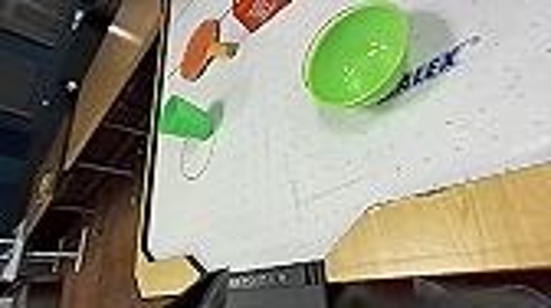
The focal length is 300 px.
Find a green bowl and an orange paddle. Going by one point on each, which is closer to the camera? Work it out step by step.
Green bowl: at (359, 54), depth ≈ 33.6 cm
Orange paddle: at (204, 47), depth ≈ 66.2 cm
Compare the depths: 33.6 < 66.2
Closer: green bowl
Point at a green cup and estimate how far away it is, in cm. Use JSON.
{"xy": [185, 122], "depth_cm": 52.6}
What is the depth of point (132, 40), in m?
1.277
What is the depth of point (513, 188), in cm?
21.2
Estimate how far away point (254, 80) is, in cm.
50.7
